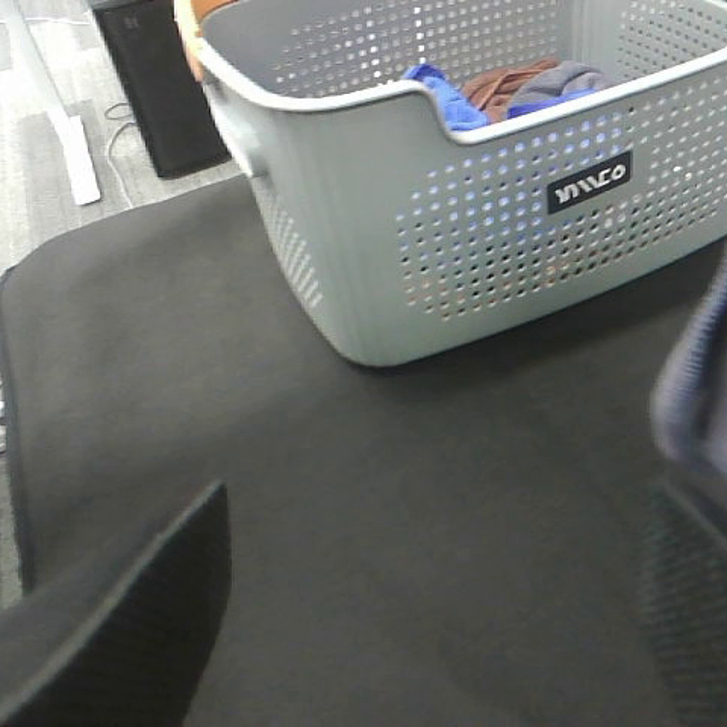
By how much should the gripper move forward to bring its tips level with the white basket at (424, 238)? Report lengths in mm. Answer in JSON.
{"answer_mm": 315}
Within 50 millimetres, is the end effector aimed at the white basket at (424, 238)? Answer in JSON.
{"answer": true}
